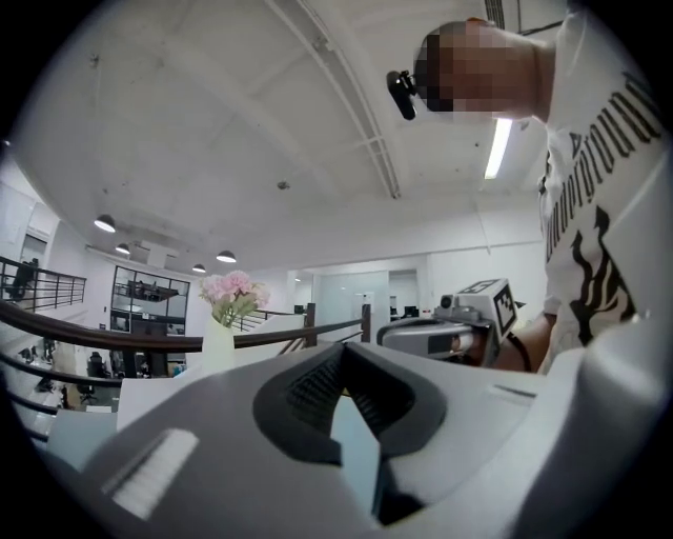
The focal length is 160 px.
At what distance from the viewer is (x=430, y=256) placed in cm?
263.4

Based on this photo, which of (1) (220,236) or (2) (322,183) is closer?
(2) (322,183)

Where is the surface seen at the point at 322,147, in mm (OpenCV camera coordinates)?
(-277, -1897, 2139)

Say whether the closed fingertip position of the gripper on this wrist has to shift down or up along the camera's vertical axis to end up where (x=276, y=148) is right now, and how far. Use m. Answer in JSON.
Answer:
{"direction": "up", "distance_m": 1.954}

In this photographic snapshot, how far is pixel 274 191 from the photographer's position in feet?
10.02

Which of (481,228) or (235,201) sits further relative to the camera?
(235,201)

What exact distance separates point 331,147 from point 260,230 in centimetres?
339.2

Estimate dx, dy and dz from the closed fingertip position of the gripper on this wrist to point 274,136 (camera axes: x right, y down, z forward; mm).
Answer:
(-970, -2012, 1742)

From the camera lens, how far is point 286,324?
2961 mm

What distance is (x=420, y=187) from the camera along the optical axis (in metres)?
2.83

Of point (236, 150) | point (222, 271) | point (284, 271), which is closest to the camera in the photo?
point (236, 150)

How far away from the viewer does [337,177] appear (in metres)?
2.77

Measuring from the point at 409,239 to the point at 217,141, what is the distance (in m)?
3.72

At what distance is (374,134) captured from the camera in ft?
5.65

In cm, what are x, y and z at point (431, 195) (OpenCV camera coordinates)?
(181.0, -144.0, 271.4)

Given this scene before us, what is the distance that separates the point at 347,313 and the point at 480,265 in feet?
12.44

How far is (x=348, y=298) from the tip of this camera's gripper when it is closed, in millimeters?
4995

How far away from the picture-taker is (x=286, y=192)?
3108 mm

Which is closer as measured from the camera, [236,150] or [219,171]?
[236,150]

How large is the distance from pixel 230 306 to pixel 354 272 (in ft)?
15.87

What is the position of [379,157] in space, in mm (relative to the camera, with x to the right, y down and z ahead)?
(622, -1762, 2181)

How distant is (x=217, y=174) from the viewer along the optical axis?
2.35 m

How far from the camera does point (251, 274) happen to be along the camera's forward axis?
16.472ft

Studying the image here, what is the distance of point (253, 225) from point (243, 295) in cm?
473.3

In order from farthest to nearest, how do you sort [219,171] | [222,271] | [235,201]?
1. [222,271]
2. [235,201]
3. [219,171]

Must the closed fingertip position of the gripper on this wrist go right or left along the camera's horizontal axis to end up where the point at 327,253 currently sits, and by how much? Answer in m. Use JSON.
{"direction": "left", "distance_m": 0.286}

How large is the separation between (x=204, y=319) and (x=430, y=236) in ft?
25.73
